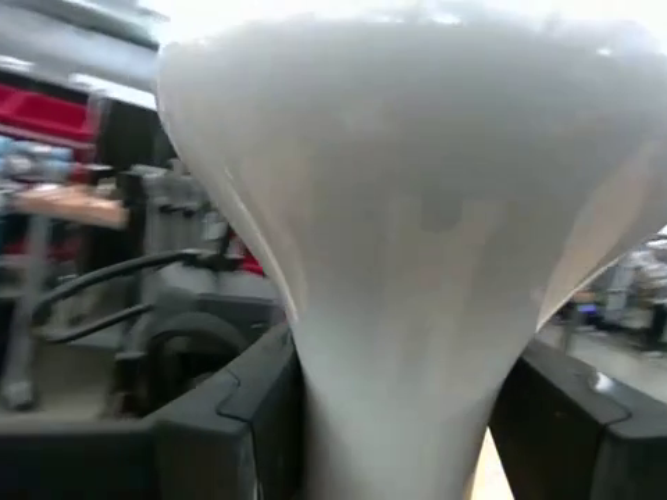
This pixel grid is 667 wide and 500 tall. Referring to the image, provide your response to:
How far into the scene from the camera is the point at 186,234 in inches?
14.23

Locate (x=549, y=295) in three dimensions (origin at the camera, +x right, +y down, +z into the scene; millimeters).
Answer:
(35, 7, 71)

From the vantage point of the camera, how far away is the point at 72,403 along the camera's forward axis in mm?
2106

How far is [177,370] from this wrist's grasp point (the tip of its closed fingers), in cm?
15.7

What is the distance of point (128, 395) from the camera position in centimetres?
26.8

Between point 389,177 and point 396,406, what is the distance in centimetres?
3.9

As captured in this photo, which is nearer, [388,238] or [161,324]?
[388,238]

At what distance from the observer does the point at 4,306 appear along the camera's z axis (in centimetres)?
208.5

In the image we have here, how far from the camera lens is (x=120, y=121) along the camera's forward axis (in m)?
3.441

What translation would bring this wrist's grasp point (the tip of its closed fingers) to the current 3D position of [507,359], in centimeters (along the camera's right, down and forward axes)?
(1.4, 0.0, -3.3)

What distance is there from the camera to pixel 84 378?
230.9cm

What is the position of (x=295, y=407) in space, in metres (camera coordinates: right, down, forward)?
(-0.007, 0.027, 0.078)

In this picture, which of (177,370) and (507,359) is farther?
(177,370)

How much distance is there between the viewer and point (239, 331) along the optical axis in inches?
8.55

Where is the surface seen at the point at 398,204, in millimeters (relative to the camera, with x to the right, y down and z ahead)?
(9, -6, 62)

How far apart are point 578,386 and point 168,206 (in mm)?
356

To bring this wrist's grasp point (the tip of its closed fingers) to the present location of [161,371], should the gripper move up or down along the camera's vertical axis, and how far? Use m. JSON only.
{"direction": "down", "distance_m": 0.044}

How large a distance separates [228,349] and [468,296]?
6.64 inches

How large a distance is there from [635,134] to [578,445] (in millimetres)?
44

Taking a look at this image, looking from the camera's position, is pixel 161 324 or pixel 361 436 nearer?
pixel 361 436

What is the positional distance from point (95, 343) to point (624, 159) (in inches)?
101.46

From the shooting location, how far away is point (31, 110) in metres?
3.297

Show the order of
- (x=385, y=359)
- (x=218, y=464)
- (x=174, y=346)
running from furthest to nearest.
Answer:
(x=174, y=346), (x=385, y=359), (x=218, y=464)

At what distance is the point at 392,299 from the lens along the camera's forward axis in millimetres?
69

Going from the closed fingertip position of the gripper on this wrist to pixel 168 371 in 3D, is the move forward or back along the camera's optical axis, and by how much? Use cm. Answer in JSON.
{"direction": "forward", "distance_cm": 12.3}

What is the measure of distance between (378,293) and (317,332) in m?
0.014

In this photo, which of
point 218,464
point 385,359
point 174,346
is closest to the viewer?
point 218,464
